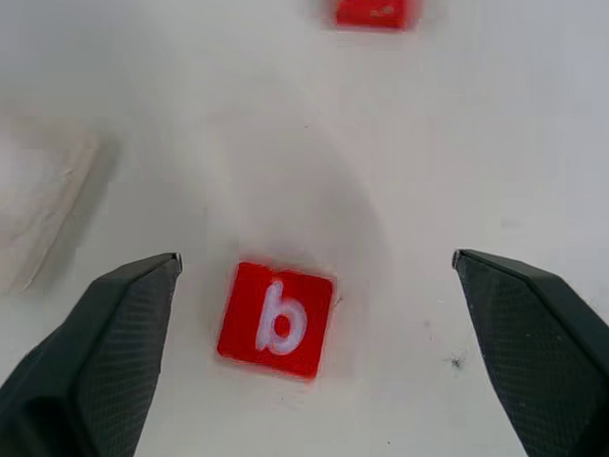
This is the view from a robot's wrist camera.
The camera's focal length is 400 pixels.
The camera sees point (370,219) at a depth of 15.6cm.
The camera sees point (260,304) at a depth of 13.7cm.
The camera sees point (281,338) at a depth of 13.3cm.
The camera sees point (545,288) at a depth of 7.3cm.
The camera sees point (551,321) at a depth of 6.7cm.
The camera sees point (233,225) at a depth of 15.7cm.
